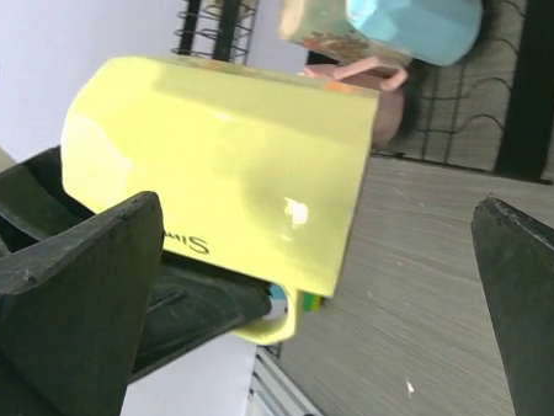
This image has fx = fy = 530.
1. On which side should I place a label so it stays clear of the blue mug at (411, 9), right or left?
left
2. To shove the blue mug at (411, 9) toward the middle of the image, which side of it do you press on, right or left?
right
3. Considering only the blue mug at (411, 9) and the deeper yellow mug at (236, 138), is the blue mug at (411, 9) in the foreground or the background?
the background
